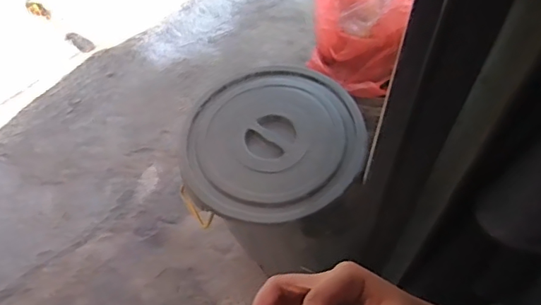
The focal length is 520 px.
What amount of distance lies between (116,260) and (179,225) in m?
0.200

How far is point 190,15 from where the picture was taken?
2.009 metres

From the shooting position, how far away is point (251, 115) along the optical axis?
1.132m

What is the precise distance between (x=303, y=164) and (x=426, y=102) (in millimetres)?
526

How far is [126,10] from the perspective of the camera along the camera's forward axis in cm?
203.5

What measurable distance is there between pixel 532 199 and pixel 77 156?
141.9 centimetres

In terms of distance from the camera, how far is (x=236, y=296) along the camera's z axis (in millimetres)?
1368

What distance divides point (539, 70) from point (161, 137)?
1406 millimetres

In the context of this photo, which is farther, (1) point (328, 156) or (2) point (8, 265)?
(2) point (8, 265)

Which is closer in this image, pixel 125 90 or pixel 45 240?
pixel 45 240

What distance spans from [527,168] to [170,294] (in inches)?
41.30

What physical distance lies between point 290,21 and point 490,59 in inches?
57.54

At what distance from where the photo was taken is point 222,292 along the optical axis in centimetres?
137.6

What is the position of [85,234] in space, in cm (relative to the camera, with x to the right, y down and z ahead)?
(-53.8, 23.8, 150.4)

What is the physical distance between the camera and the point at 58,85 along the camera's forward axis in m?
1.882

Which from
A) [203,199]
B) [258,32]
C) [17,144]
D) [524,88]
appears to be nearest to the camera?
[524,88]

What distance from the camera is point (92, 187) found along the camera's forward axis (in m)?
1.600

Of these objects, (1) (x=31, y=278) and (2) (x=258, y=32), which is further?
(2) (x=258, y=32)

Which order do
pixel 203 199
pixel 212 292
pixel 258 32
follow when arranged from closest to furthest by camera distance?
pixel 203 199
pixel 212 292
pixel 258 32

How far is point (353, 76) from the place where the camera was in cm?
120.4

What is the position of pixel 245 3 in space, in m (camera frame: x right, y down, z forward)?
(-0.096, -0.569, 1.986)

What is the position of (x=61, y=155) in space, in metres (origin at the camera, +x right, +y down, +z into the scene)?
(-0.677, 0.009, 1.680)

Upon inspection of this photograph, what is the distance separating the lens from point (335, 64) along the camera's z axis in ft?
3.990
